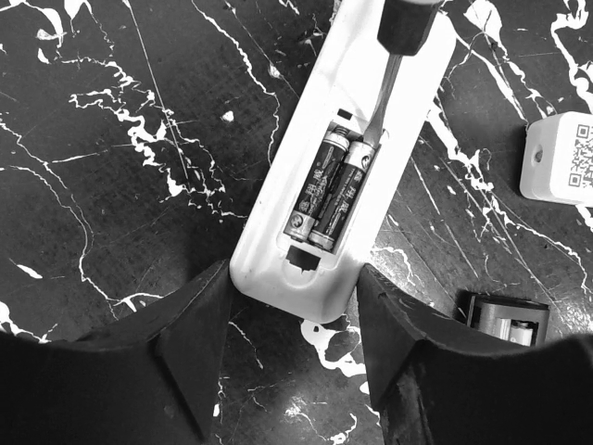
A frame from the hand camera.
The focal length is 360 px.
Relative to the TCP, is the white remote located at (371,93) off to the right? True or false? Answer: True
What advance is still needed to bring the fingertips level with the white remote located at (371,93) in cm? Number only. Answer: 4.1
